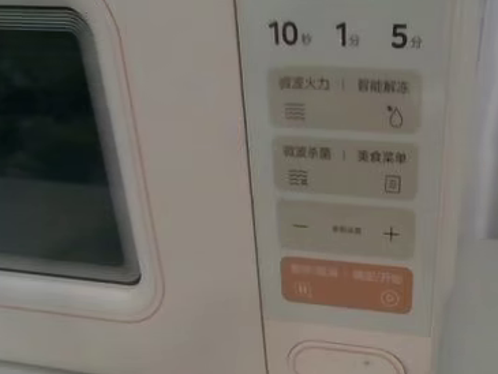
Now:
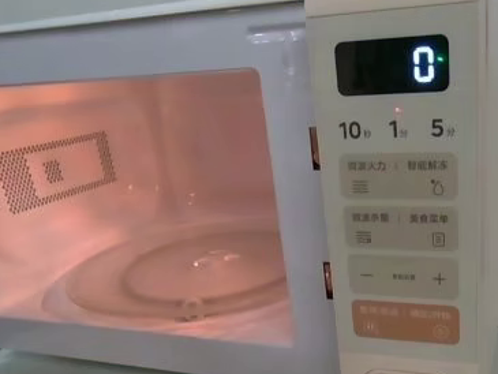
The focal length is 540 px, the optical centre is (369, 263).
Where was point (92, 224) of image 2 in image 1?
out of view
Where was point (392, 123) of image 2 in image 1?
[340, 26]
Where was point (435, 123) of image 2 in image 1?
[397, 30]
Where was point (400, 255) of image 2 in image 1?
[343, 203]
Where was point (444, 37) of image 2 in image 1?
out of view
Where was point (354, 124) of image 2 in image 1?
[289, 25]
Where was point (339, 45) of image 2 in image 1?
out of view
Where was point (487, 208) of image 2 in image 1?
[454, 147]
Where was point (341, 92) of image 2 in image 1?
out of view
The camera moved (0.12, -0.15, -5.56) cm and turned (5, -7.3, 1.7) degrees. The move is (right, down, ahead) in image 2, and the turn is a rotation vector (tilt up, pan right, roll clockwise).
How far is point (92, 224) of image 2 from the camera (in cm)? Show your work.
Match in image 1: out of view, so can't triangulate
Depth by eye ≈ 54.4 cm
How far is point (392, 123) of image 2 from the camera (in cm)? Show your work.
Match in image 1: (340, 26)
Lens distortion: small
Corrected for the turn = (340, 26) rotated by (-5, 7.3, -1.7) degrees = (403, 80)
Shift in y = 80 − 123 = -43 px
Pixels from centre = 80 − 263 = -183 px
Depth = (focal length × move down − pixels from centre × move ahead) / shift = (540 × (-0.15) − (-183) × (-5.56)) / (-43) = (-81 − 1017.48) / (-43) = -1098.48 / (-43) = 25.5 cm
